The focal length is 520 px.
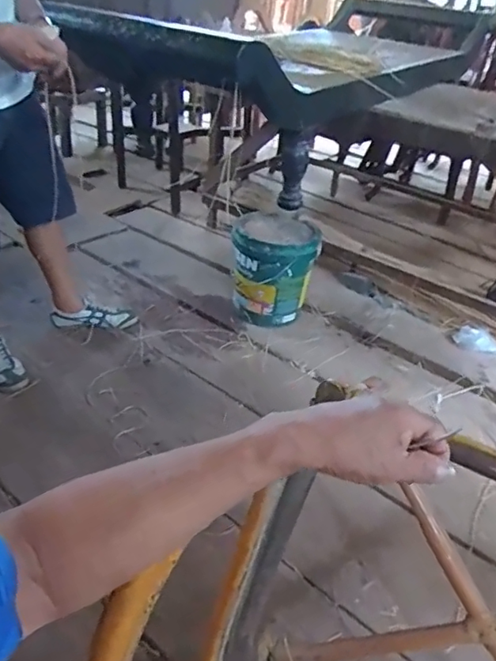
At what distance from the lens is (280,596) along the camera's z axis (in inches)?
42.38

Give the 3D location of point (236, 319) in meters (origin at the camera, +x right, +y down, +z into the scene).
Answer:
(-0.040, -0.042, 1.898)

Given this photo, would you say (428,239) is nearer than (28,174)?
No

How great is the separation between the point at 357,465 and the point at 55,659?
73.8 centimetres

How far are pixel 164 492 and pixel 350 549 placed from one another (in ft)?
3.339

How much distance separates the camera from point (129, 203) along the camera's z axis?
2786mm

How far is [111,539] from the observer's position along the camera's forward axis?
0.355 meters

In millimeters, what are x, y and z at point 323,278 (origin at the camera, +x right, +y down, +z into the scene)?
(316, -218, 2206)

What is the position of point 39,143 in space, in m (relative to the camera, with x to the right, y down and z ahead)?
(-0.531, -0.477, 1.337)

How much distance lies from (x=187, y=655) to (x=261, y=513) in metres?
0.563

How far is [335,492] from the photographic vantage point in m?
1.230

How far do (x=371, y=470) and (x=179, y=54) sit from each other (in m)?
1.281

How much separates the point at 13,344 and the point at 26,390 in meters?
0.340

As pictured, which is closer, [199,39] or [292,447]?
[292,447]

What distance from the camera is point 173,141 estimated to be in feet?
9.045

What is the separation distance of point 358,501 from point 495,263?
1776mm

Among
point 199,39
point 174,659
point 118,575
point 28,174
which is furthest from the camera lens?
point 28,174

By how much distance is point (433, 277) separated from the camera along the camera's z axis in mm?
2066

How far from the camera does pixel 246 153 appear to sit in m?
2.375

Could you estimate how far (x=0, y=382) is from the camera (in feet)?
5.038

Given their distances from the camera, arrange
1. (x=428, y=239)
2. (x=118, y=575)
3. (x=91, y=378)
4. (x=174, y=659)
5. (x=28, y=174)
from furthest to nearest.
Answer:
(x=428, y=239) → (x=91, y=378) → (x=28, y=174) → (x=174, y=659) → (x=118, y=575)

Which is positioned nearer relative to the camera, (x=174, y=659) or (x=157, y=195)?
(x=174, y=659)

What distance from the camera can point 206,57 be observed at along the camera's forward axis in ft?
4.289
